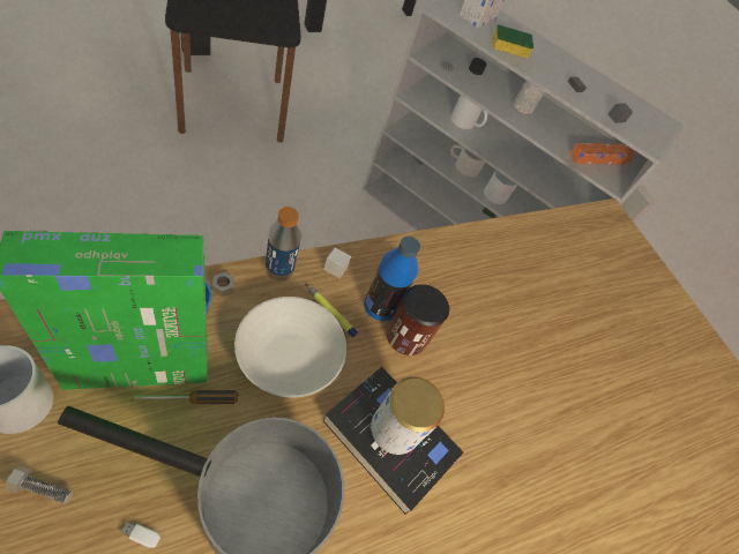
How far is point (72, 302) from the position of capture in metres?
0.545

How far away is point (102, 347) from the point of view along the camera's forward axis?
0.634 m

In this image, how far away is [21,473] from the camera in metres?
0.629

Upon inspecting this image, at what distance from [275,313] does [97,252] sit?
33.6 cm

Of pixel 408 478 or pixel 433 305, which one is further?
pixel 433 305

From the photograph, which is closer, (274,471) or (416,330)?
(274,471)

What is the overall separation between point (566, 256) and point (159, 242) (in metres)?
0.821

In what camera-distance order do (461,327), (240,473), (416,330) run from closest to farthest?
(240,473) → (416,330) → (461,327)

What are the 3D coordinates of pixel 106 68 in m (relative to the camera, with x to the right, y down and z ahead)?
(-1.074, -0.852, 2.157)

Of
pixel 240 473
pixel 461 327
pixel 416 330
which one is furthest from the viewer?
pixel 461 327

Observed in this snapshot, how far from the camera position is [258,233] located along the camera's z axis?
6.152 ft

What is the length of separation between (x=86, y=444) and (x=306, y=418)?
0.950ft

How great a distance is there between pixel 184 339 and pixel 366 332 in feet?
1.045

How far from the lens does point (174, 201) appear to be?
1.869 m

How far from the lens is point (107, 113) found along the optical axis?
2023 mm

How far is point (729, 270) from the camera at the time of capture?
2.368 meters

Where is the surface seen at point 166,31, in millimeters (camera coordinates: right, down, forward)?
(-913, -1105, 2376)

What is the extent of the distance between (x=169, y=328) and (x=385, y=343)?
367mm

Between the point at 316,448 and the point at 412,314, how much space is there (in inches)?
9.21

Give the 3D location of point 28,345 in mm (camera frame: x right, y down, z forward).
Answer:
(-477, 96, 737)

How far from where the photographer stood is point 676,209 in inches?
99.50

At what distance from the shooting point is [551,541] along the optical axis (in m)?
0.755
